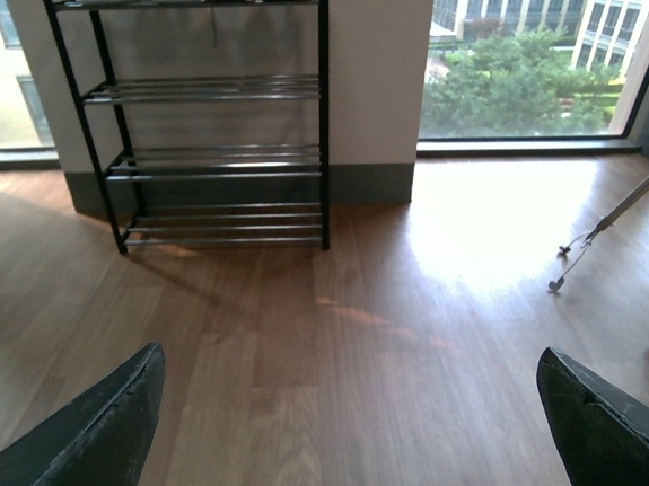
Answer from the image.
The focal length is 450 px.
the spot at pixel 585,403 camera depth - 8.2 cm.
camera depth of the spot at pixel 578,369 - 8.7 cm.
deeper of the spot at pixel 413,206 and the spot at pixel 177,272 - The spot at pixel 413,206.
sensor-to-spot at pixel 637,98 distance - 149.3 cm.
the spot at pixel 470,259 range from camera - 103.6 cm.
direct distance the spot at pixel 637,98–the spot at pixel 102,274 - 169.1 cm.
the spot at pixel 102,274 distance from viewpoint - 99.8 cm.
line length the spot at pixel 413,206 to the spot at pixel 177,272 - 65.3 cm.
